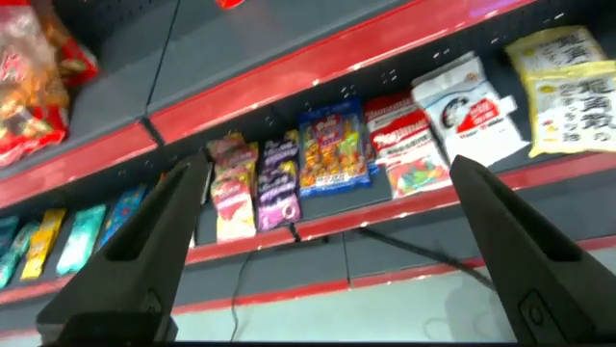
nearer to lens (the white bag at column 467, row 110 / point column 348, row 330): white bag at column 467, row 110
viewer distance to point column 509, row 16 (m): 0.64
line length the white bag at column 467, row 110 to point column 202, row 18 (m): 0.50
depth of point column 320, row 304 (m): 1.11
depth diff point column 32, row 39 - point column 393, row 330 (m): -0.51
